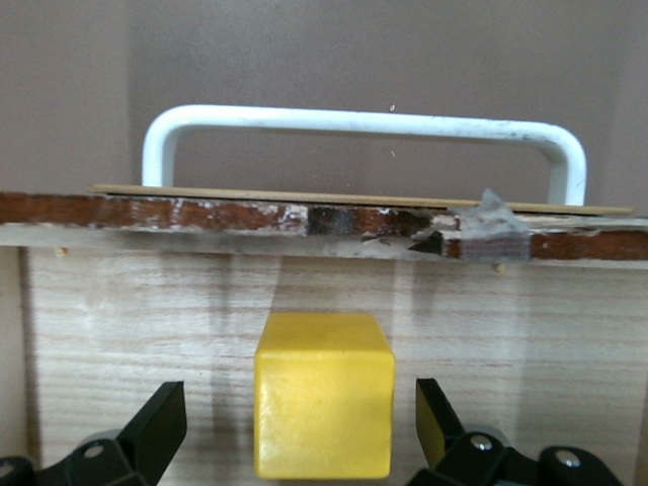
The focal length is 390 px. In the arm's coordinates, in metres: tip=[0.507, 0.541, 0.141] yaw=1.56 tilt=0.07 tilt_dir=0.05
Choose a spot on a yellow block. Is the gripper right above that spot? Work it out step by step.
Yellow block: at (325, 367)
Going straight down, the gripper lands at: (300, 387)
Error right in the image ~ 0.011 m
Error up in the image ~ 0.023 m
Image right, in the arm's axes = (cos(yaw), sin(yaw)) = (cos(1.56), sin(1.56)) = (0.011, 1.000)
Image up, in the arm's axes = (-sin(yaw), cos(yaw)) = (-1.000, 0.011)
Move = error right * image right + error up * image up = 0.011 * (0.011, 1.000) + 0.023 * (-1.000, 0.011) = (-0.023, 0.011) m
Target = tip + move = (0.507, 0.541) + (-0.023, 0.011) = (0.484, 0.552) m
Distance to move = sqrt((-0.023)**2 + 0.011**2) = 0.025 m
Lined up (within 0.02 m)? 0.025 >= 0.02, so no
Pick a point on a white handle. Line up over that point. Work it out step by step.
White handle: at (561, 147)
Going straight down, the gripper lands at: (300, 387)
Error right in the image ~ 0.100 m
Error up in the image ~ 0.097 m
Image right, in the arm's axes = (cos(yaw), sin(yaw)) = (cos(1.56), sin(1.56)) = (0.011, 1.000)
Image up, in the arm's axes = (-sin(yaw), cos(yaw)) = (-1.000, 0.011)
Move = error right * image right + error up * image up = 0.100 * (0.011, 1.000) + 0.097 * (-1.000, 0.011) = (-0.096, 0.101) m
Target = tip + move = (0.507, 0.541) + (-0.096, 0.101) = (0.411, 0.642) m
Distance to move = sqrt((-0.096)**2 + 0.101**2) = 0.139 m
Lined up before the move (within 0.02 m)? 0.139 >= 0.02, so no
